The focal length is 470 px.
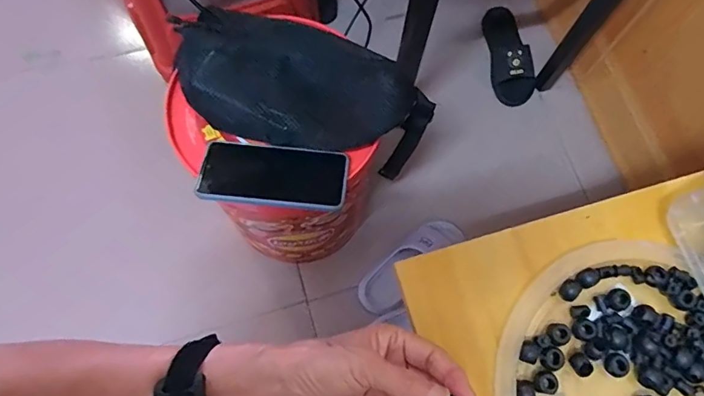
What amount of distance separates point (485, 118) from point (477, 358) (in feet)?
2.440

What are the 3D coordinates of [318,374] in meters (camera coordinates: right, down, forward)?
(-0.020, 0.108, 0.284)

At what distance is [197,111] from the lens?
1.872 feet

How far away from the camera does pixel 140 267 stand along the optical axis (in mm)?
2072

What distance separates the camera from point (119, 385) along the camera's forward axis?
0.988ft

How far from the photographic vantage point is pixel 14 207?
159.6 centimetres

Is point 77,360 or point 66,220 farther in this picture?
point 66,220

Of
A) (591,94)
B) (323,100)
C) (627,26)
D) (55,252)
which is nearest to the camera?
(323,100)

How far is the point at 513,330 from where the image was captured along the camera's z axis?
1.120ft

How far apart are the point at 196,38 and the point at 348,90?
0.591 ft

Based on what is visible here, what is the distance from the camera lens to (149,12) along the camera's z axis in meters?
0.892

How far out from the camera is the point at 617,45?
88.2cm

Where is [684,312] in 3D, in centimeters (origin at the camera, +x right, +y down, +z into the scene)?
(27.0, 9.3, 35.8)

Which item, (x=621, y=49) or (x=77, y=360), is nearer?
(x=77, y=360)

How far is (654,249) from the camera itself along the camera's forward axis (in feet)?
1.199

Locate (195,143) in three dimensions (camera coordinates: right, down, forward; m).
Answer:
(-0.187, -0.066, 0.582)

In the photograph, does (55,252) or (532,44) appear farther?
(55,252)

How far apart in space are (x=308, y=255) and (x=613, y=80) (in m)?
0.709

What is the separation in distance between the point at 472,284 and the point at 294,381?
156 millimetres

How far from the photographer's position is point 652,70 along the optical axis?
0.806m

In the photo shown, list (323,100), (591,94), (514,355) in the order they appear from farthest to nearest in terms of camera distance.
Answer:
(591,94) → (323,100) → (514,355)

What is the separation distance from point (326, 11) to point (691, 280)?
92.3 centimetres

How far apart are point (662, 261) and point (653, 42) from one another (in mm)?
600
